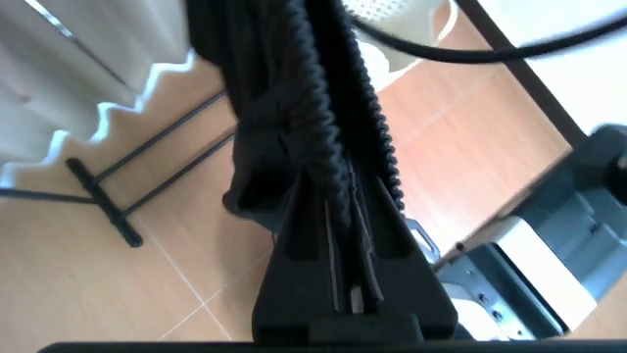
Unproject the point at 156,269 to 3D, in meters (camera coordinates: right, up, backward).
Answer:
(-0.566, -0.339, -1.162)

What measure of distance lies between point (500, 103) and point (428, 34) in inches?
21.78

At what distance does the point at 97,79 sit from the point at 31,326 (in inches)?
34.24

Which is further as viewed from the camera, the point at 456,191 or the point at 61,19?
the point at 456,191

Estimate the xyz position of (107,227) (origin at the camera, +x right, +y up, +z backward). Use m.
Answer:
(-0.744, -0.189, -1.158)

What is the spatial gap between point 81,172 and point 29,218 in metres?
0.240

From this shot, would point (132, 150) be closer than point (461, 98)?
Yes

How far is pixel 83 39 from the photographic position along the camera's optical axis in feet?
2.675

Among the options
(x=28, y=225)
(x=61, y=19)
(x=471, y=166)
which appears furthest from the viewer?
(x=471, y=166)

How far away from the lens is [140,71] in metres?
1.131

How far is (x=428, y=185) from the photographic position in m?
1.332

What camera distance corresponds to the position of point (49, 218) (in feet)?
3.730

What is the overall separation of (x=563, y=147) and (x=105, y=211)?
6.285 ft

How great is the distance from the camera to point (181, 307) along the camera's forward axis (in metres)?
1.157

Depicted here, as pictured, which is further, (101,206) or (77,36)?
(101,206)

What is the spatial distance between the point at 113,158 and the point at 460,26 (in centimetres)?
158.3

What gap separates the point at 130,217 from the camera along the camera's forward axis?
3.848 ft

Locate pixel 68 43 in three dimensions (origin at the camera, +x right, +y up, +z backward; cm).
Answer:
(-59.9, 32.6, -78.1)

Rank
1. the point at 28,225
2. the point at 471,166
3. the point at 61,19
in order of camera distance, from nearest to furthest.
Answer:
the point at 61,19
the point at 28,225
the point at 471,166

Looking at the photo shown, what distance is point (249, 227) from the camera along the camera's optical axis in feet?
4.013

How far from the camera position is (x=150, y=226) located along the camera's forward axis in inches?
46.48

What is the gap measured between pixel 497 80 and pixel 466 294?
1.360 meters

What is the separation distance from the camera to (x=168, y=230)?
3.892 ft
